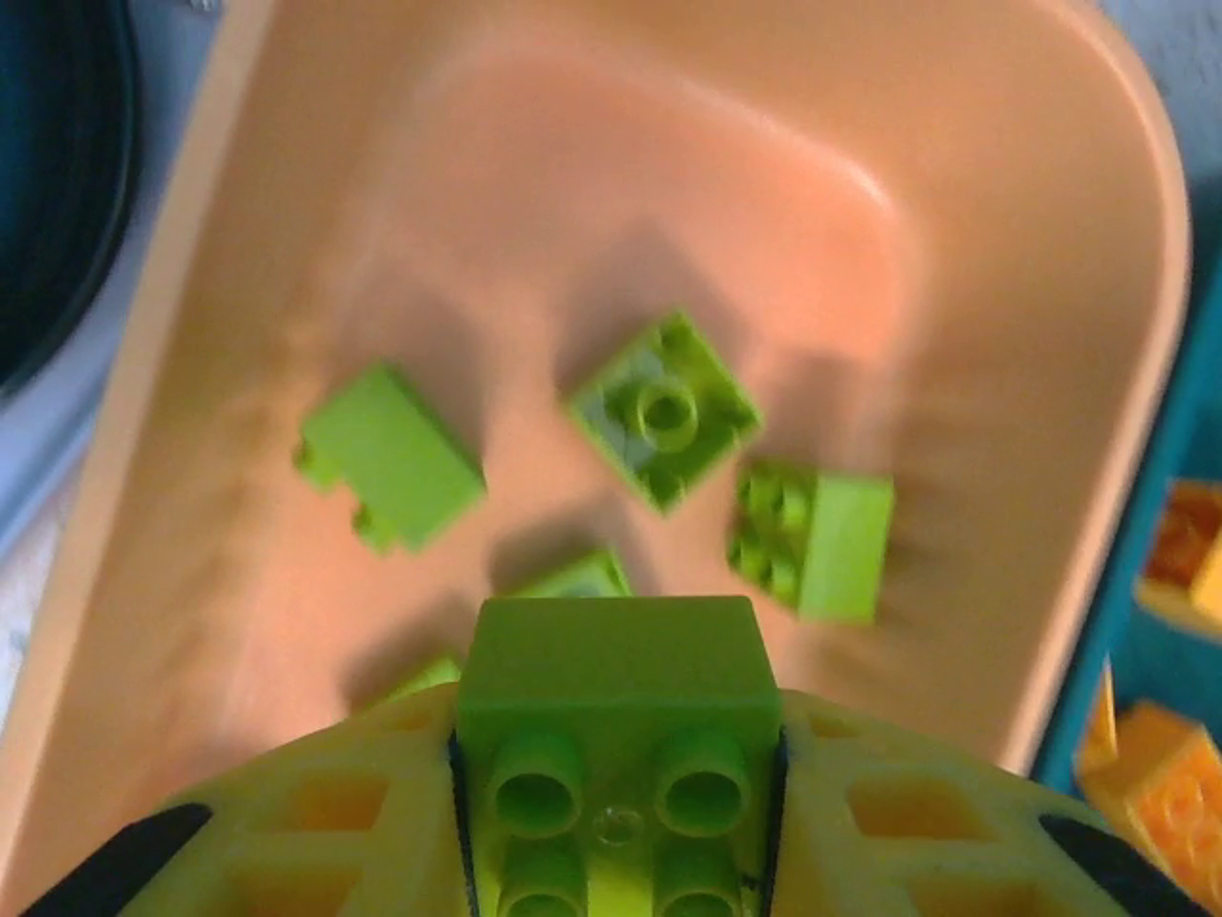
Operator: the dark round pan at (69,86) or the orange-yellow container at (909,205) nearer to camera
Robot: The dark round pan.
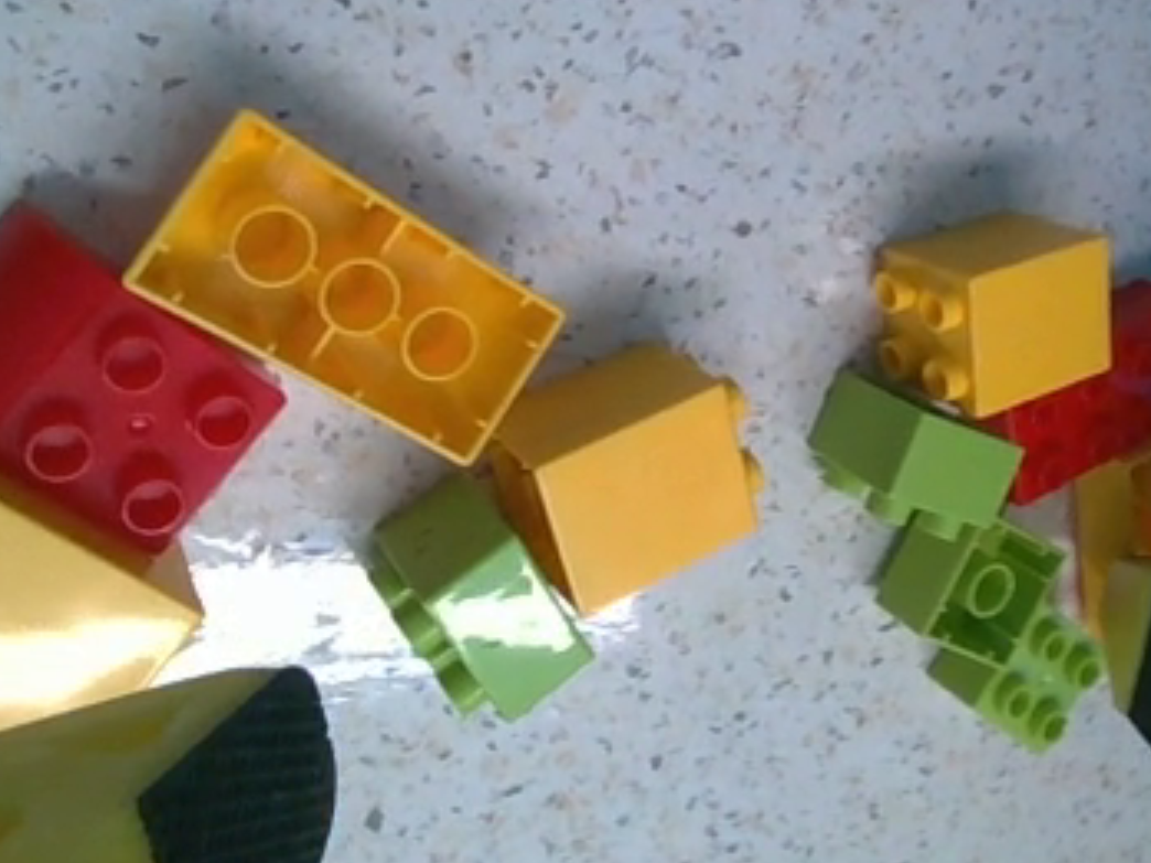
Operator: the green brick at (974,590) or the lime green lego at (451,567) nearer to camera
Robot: The lime green lego.
